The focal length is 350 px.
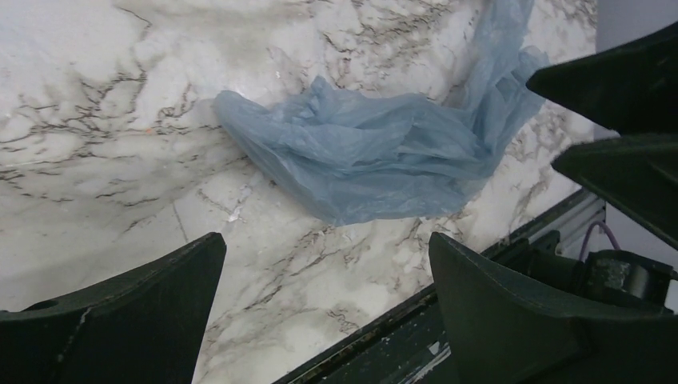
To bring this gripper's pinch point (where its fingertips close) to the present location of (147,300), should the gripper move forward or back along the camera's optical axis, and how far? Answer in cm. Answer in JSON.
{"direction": "back", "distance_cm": 5.9}

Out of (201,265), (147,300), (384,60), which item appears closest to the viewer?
(147,300)

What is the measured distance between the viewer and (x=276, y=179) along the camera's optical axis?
0.757ft

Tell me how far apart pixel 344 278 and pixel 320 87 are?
0.508 feet

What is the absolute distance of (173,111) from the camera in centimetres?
19.8

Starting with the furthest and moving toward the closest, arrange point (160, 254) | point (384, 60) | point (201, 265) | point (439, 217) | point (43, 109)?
point (439, 217)
point (384, 60)
point (160, 254)
point (43, 109)
point (201, 265)

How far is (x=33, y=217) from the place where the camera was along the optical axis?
165 mm

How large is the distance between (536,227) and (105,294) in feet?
1.819

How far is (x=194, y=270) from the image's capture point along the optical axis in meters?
0.119

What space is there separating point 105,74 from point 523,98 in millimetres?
341

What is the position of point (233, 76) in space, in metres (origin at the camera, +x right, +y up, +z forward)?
(-0.068, 0.075, 0.217)

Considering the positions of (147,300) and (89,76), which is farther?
(89,76)

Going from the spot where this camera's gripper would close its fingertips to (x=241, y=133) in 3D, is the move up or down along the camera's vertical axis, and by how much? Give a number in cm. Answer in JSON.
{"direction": "up", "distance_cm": 5.6}

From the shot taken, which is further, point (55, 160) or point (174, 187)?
point (174, 187)

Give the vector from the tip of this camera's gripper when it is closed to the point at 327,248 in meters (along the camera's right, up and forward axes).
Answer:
(-0.005, -0.023, 0.128)

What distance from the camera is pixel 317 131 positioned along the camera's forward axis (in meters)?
0.219

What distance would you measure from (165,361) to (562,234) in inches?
24.91

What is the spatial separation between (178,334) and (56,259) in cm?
11.4

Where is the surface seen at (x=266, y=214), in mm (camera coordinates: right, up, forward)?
(-53, -12, 241)

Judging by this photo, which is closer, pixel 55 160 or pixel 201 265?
pixel 201 265

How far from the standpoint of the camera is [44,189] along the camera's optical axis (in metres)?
0.167

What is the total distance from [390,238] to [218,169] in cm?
17.0

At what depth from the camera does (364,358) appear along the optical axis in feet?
1.043

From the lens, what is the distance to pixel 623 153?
15.2cm

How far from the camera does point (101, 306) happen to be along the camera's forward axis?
74 mm

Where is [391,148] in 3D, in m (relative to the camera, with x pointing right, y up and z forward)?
(0.036, 0.035, 0.256)

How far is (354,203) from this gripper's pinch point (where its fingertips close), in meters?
0.099
